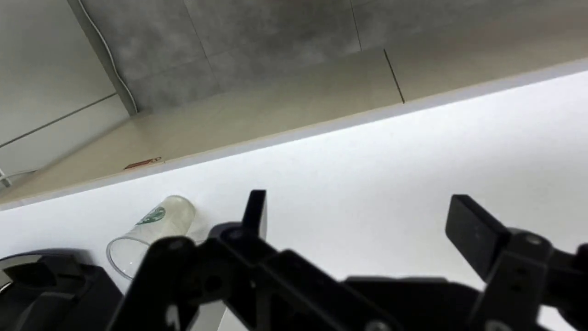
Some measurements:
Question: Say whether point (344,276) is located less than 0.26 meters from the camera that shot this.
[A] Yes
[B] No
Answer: [B] No

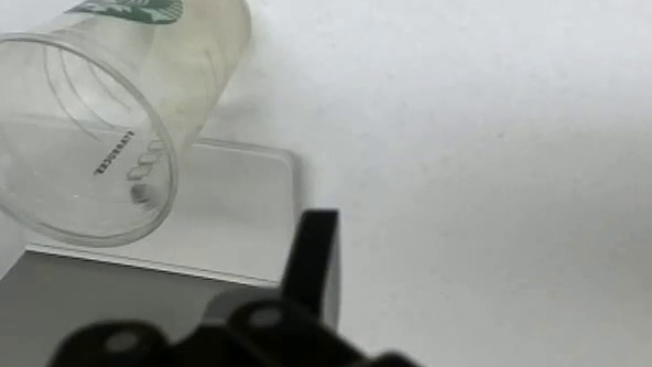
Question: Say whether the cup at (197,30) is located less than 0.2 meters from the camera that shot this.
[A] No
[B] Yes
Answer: [A] No

